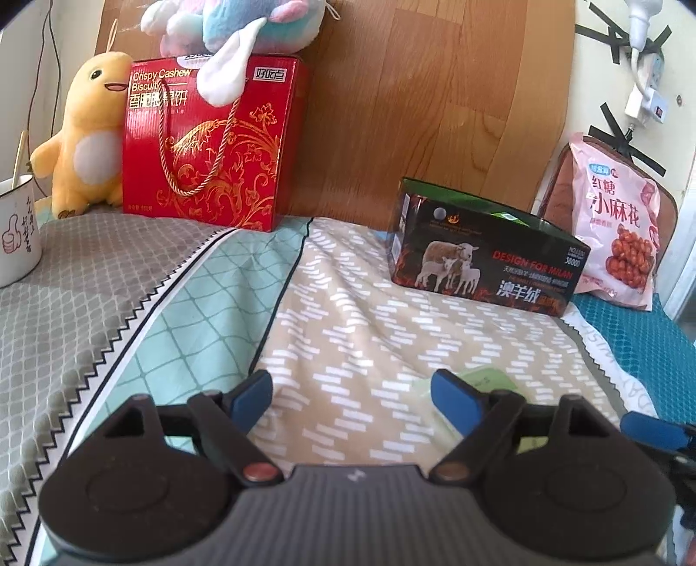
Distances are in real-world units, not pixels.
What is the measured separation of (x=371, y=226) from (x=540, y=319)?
259 mm

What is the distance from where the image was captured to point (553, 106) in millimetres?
333

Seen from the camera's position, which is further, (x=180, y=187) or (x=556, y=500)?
(x=180, y=187)

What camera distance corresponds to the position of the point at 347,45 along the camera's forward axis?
323mm

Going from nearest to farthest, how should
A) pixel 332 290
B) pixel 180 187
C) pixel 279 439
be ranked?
pixel 279 439 < pixel 332 290 < pixel 180 187

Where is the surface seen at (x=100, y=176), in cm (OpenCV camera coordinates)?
(-31.9, -15.3, 28.8)

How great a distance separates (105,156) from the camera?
0.907 ft

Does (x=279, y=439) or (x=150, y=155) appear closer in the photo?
(x=279, y=439)

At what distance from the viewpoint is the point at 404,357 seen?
0.689 ft

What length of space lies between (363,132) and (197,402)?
39.8 cm

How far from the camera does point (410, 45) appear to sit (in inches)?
12.48

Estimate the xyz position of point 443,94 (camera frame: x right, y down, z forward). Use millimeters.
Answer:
(115, -267, 351)

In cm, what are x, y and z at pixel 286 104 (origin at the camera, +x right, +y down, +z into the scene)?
(-7.0, -19.7, 28.0)

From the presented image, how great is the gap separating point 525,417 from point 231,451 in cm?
8.1

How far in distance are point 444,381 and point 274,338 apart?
0.371 ft

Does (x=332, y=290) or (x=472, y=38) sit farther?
(x=472, y=38)

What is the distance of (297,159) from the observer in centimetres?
40.6

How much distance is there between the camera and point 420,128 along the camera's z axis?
0.382m

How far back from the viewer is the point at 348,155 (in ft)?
1.337

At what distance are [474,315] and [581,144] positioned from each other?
346 mm

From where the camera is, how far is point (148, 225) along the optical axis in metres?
0.295

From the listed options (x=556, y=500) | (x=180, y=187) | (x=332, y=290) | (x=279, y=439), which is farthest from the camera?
(x=180, y=187)

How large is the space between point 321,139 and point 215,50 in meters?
0.193
